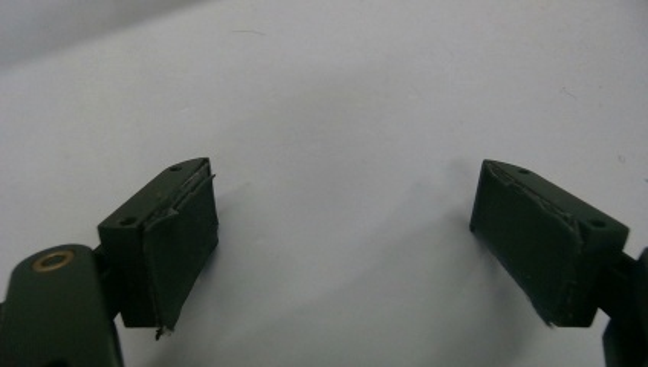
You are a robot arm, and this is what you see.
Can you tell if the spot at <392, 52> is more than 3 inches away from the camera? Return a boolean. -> true
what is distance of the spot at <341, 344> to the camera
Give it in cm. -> I'd estimate 9.1 centimeters.
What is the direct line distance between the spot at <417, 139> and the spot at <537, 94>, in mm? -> Straight line: 55 millimeters.
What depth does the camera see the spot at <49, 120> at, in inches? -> Maybe 4.7 inches.
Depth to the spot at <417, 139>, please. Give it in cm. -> I'd say 12.0 centimeters.
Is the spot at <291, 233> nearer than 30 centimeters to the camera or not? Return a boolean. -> true
